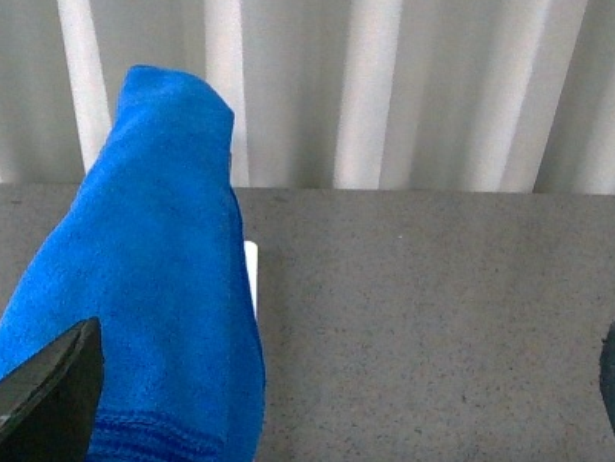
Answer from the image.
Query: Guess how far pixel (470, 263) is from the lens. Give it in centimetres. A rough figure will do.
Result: 60 centimetres or so.
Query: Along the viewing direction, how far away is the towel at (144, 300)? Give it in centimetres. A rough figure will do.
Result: 27 centimetres, roughly.
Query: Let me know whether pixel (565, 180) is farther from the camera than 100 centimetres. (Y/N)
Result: N.
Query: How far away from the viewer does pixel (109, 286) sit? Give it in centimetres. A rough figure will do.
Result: Somewhere near 27 centimetres.
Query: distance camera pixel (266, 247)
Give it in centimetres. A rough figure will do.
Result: It's 61 centimetres away.
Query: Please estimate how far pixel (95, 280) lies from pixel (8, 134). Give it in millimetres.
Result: It comes to 487 millimetres.
